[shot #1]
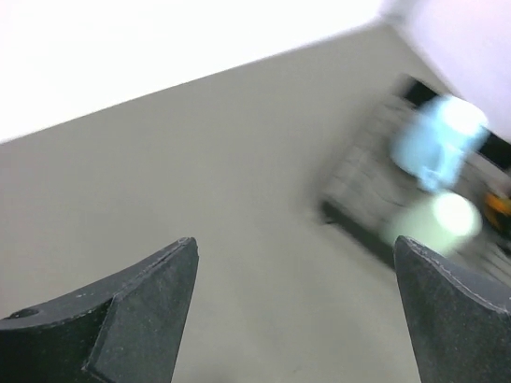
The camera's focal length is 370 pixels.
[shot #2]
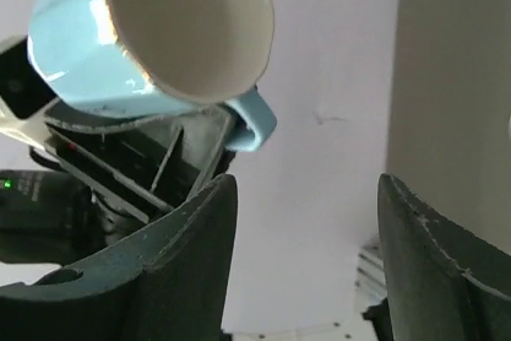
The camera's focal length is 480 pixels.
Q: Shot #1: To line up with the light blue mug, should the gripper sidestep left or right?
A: Right
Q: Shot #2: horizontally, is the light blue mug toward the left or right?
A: Left
